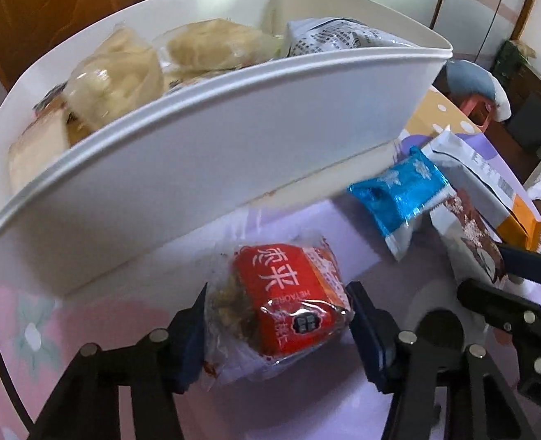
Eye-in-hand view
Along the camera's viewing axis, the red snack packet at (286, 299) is 0.082 meters out.
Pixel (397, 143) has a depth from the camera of 0.168 meters.
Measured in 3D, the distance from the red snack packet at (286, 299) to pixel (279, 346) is 0.017 meters.
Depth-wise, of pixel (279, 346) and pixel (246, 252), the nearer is pixel (279, 346).
